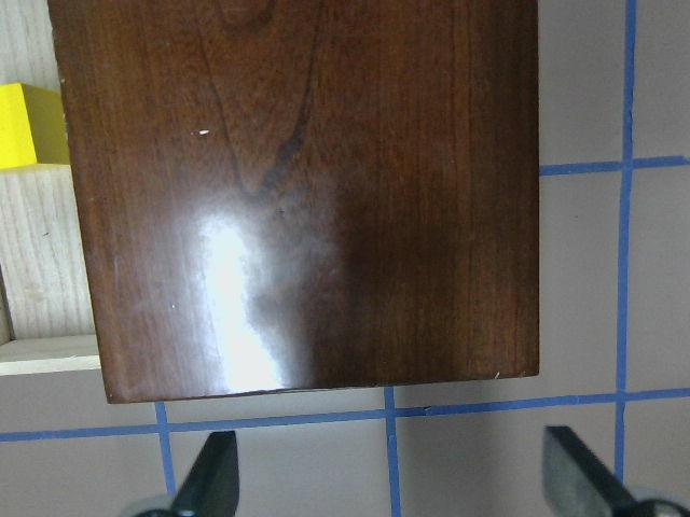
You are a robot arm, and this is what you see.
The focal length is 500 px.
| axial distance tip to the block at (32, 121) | 0.168m |
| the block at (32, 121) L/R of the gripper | left |
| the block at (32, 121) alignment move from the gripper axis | 0.213m left and 0.127m up |
